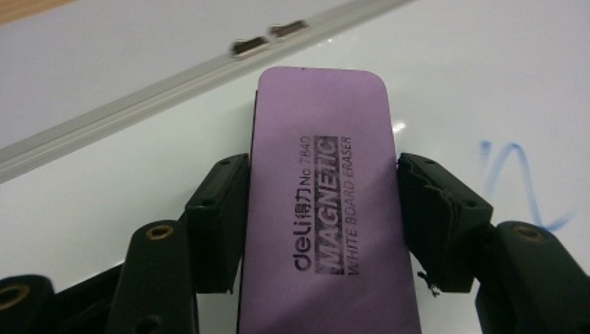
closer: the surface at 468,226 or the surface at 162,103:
surface at 468,226
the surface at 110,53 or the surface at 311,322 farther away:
surface at 110,53
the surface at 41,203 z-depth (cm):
13.2
